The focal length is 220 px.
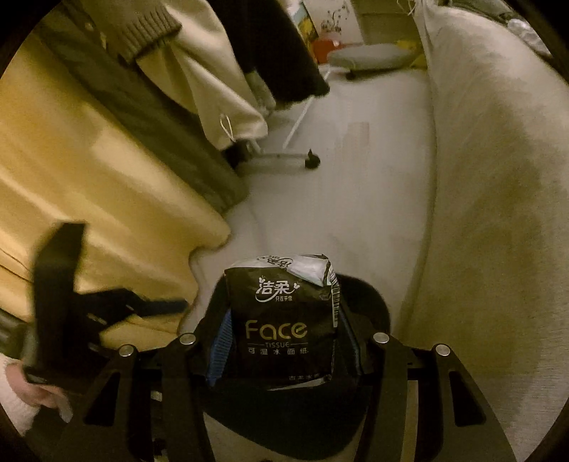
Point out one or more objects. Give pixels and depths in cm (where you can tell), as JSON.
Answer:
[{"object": "black tissue pack", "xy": [283, 320], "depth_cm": 9.9}, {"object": "big light bed", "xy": [498, 178]}, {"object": "black bin", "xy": [370, 302], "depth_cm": 19.5}, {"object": "yellowish curtain", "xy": [89, 171]}]

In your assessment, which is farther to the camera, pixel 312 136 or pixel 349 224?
pixel 312 136

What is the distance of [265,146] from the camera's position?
757mm

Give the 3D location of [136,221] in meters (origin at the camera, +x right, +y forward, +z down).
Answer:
(-0.358, 0.439, -0.043)

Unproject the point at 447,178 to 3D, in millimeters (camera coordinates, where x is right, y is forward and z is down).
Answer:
(283, 291, -106)

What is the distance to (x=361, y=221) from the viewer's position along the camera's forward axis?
1.735ft

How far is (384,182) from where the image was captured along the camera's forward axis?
547mm

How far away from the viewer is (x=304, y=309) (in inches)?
3.94

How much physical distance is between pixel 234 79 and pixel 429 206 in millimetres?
527

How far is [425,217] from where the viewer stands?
45.7cm

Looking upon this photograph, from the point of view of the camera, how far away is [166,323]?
53.8 centimetres

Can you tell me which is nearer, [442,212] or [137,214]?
[442,212]

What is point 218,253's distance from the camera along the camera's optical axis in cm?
67.5

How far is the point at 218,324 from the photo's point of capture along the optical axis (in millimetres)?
86

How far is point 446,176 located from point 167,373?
441 mm

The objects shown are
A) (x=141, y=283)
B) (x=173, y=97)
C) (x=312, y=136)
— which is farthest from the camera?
(x=312, y=136)

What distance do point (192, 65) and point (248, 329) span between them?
393 millimetres

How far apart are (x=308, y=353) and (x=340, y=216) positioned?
495 mm
